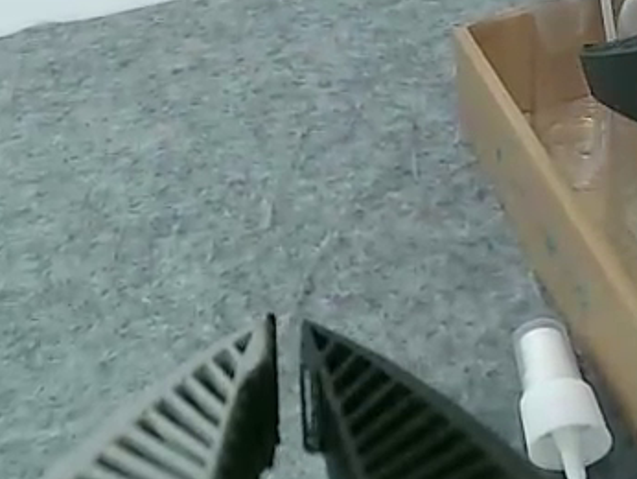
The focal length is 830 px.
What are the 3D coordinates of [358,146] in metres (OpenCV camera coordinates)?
(0.016, -0.037, 0.325)

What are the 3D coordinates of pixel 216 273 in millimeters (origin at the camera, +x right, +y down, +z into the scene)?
(-36, 12, 298)

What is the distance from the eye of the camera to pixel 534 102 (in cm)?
31.0

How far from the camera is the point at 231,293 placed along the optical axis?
291mm

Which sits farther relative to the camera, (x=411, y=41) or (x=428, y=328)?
(x=411, y=41)

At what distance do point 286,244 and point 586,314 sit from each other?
0.111 m

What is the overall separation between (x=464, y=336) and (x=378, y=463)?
0.170 m

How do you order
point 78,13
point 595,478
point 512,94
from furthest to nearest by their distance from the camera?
point 78,13
point 512,94
point 595,478

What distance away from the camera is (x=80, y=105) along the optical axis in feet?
1.224

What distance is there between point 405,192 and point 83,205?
0.416 feet

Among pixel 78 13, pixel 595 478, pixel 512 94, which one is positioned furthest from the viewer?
pixel 78 13

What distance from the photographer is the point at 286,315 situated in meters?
0.281

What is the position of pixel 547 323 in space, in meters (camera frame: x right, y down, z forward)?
(0.069, 0.025, 0.247)

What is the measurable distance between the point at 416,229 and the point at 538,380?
0.272 feet

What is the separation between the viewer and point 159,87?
0.372m

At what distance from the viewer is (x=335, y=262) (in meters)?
0.291

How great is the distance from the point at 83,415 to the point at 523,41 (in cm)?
19.8

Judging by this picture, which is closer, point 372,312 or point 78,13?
point 372,312

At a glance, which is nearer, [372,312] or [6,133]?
[372,312]

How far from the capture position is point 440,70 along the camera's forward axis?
34.5cm

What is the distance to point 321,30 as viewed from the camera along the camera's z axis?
1.237 ft

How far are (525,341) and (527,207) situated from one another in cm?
4.8

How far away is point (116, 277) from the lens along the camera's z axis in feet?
1.001
